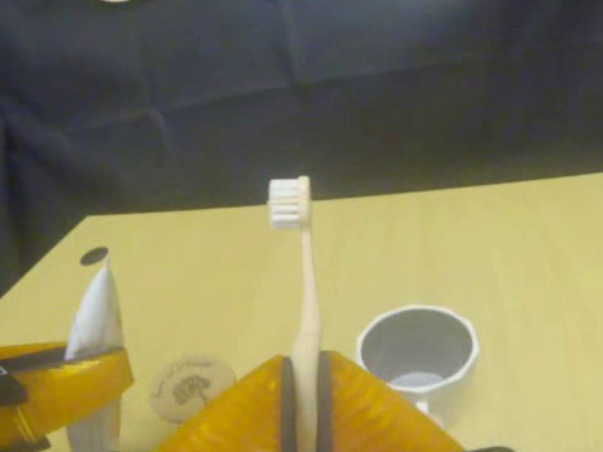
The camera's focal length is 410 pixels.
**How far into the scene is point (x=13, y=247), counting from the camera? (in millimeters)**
Depth: 816 mm.

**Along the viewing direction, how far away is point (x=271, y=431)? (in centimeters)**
9.9 cm.

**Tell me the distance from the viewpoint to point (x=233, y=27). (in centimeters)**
I'd say 63.1 cm.

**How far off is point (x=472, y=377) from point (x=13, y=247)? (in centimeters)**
Around 99.4 cm.

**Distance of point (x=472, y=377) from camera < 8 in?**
No

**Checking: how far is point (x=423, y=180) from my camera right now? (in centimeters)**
Point (x=423, y=180) sits about 70.8 cm away.

